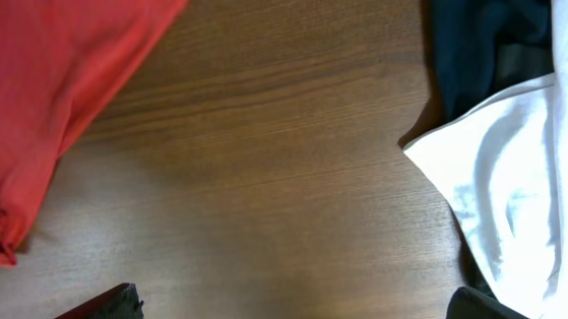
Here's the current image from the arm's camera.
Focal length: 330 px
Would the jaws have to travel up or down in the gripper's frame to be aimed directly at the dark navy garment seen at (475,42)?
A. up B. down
A.
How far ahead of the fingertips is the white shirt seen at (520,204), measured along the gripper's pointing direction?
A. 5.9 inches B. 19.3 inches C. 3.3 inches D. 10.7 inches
A.
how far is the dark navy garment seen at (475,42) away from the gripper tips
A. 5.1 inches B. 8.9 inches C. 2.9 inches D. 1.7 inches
B.
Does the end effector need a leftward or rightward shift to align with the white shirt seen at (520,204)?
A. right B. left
A.
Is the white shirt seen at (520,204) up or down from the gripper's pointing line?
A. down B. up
A.
